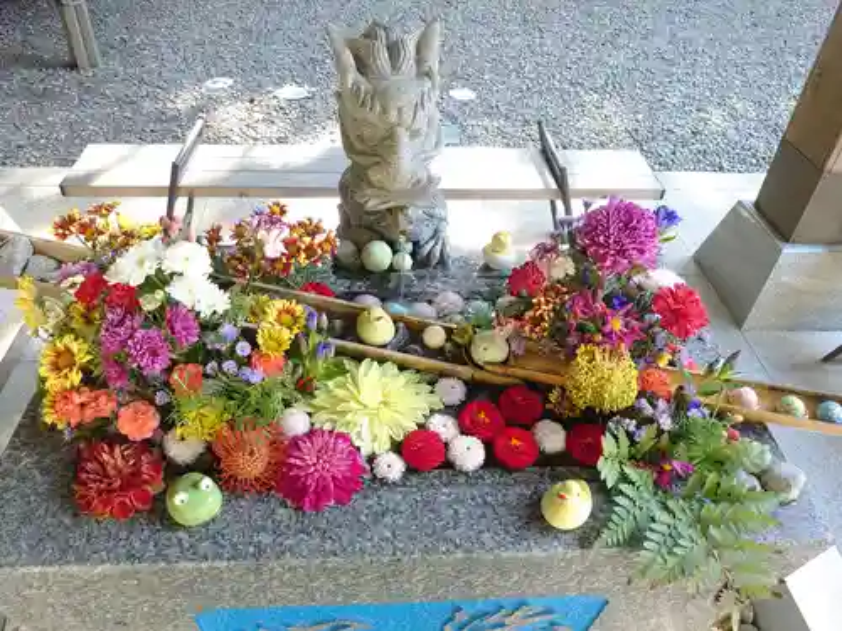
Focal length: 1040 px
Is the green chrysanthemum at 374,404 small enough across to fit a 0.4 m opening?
Yes
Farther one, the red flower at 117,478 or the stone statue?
The stone statue
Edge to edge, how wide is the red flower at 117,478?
~0.12 m
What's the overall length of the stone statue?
~0.38 m
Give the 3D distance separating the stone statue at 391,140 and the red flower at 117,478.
~0.65 m
